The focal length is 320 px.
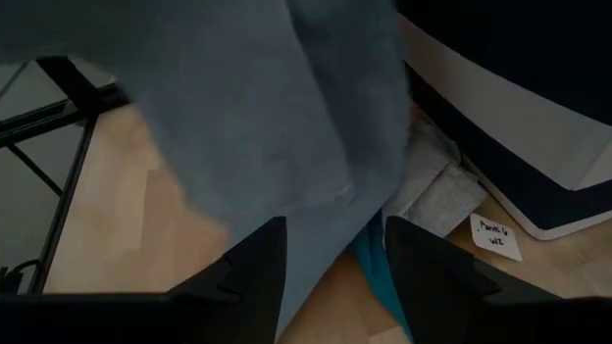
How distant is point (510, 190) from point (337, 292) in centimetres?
18.7

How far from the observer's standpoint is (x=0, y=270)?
1.283ft

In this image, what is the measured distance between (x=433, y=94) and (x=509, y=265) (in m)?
0.181

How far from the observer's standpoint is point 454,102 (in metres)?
0.305

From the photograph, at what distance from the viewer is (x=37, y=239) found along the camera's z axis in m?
0.428

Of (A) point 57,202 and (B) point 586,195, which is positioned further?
(A) point 57,202

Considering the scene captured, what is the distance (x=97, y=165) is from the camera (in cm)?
51.9

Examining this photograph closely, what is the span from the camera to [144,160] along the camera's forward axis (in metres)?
0.501

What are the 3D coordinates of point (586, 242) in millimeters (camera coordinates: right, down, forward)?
(253, 64, 283)

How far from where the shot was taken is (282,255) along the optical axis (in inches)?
3.63

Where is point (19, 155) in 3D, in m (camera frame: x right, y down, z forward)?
(-0.547, -0.032, 0.597)

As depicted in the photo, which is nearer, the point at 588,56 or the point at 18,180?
the point at 588,56

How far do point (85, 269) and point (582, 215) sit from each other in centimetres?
51.5

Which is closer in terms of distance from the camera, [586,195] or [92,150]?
[586,195]

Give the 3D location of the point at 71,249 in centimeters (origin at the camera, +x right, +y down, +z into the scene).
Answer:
(-30.5, 10.1, 40.6)

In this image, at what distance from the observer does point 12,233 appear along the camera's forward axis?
0.446 metres

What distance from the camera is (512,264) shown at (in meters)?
0.285

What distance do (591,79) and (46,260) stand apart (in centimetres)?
56.3

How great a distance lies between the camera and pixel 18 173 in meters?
0.550

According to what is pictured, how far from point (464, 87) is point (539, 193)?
10.7 centimetres

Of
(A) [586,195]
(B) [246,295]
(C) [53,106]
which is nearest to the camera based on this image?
(B) [246,295]

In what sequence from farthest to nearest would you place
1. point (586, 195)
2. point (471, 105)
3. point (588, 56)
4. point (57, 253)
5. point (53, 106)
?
point (53, 106) > point (57, 253) > point (471, 105) > point (586, 195) > point (588, 56)

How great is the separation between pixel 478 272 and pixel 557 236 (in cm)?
28.9
